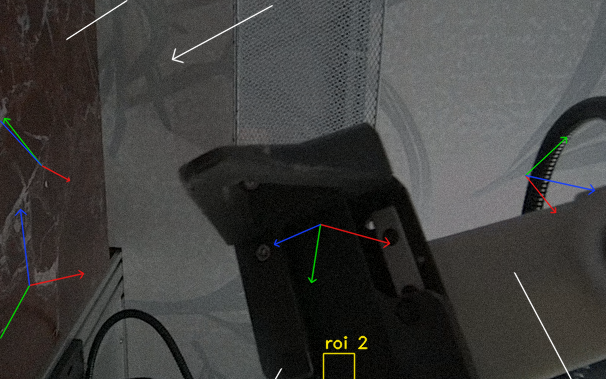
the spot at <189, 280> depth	0.816 meters
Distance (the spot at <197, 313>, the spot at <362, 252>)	0.697 meters
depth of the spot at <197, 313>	0.835 meters
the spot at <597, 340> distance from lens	0.161 meters
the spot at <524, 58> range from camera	0.760 meters
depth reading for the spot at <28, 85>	0.445 meters
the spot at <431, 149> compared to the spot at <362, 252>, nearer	the spot at <362, 252>
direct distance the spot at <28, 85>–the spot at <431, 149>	0.566 meters
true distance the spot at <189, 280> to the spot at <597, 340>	0.716 meters
